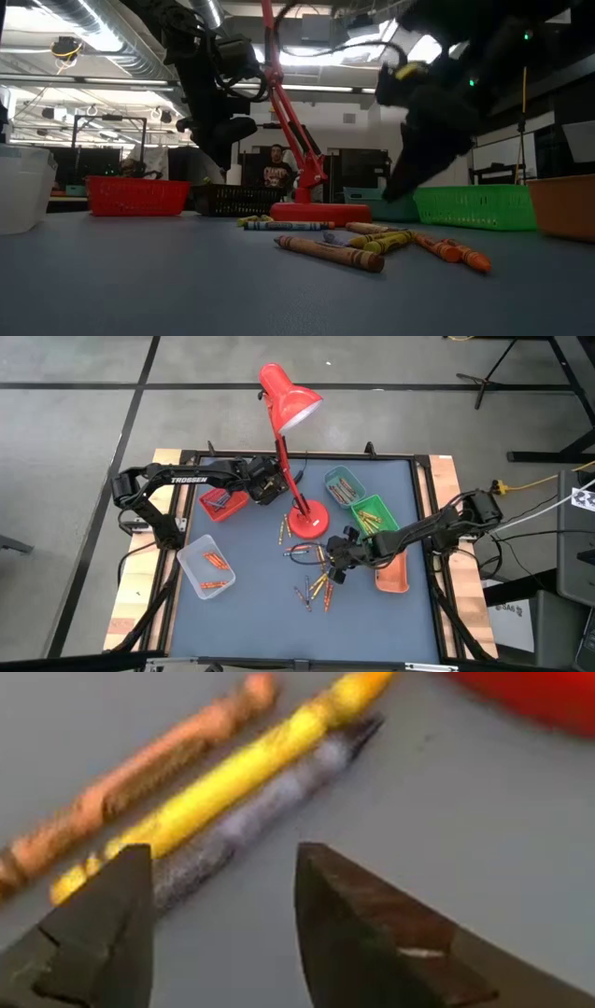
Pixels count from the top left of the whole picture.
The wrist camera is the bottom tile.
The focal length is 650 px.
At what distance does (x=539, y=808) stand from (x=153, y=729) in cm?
8.6

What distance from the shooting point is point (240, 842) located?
5.54 inches

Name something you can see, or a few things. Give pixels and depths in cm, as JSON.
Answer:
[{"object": "grey crayon", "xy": [251, 819], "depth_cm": 14.2}]

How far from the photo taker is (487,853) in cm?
15.1

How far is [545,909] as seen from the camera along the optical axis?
15.1 centimetres

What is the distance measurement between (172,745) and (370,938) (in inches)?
2.88

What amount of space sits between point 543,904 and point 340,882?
0.074 meters

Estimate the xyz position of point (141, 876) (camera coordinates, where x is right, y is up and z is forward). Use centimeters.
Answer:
(-2.2, -0.5, 9.0)

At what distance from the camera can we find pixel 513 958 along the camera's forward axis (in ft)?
0.242

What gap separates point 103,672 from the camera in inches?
5.56

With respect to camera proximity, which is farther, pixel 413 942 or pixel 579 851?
pixel 579 851

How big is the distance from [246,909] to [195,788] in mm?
28

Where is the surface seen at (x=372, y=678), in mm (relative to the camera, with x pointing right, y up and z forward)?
(16, 36, 148)

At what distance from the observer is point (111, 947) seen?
0.069 metres

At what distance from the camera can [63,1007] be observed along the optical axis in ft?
0.187

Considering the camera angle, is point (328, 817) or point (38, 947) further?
point (328, 817)

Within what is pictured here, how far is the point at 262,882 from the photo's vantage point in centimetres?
14.1
